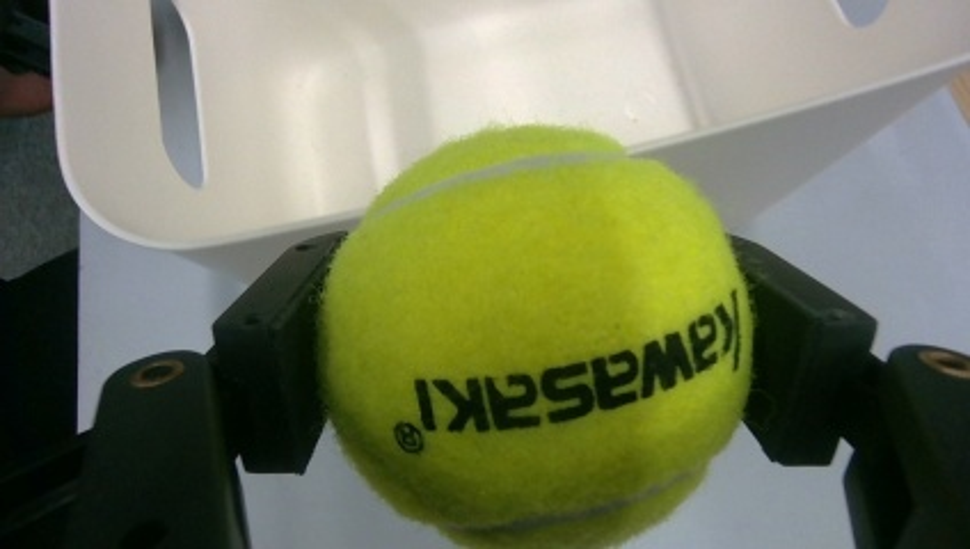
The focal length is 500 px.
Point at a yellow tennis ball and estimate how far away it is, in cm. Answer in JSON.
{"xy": [536, 314], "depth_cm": 6.4}
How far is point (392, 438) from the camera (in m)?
0.070
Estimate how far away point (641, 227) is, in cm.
6.9
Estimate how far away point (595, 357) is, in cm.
6.4
